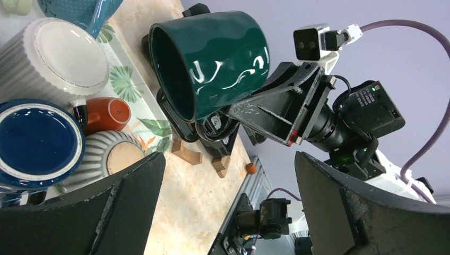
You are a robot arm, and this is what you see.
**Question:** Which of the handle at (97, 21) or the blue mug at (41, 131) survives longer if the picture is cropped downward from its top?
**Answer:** the blue mug

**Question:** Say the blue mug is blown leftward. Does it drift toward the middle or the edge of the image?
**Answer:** the edge

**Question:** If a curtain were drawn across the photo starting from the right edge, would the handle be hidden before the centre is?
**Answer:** no

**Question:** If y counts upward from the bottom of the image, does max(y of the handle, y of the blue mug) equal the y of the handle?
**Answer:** yes

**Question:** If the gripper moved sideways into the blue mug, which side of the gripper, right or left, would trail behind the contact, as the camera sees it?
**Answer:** right

